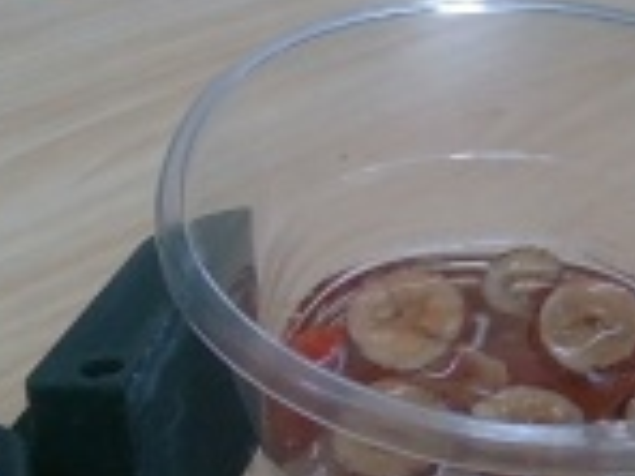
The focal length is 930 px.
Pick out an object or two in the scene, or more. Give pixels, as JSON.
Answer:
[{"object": "clear plastic cup", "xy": [525, 383]}]

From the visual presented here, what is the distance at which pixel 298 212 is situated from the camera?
118 millimetres

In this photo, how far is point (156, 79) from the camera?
28.8 centimetres

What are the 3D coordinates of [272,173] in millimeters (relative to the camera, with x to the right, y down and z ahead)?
(-5, -7, 110)

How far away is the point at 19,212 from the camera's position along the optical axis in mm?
243

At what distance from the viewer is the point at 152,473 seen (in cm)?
7.6

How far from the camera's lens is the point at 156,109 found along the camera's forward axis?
275mm

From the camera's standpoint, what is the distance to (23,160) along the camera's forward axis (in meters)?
0.26

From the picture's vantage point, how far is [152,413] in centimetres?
7.5

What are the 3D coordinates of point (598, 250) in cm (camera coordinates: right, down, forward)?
(4.0, 0.2, 12.8)

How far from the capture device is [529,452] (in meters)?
0.07
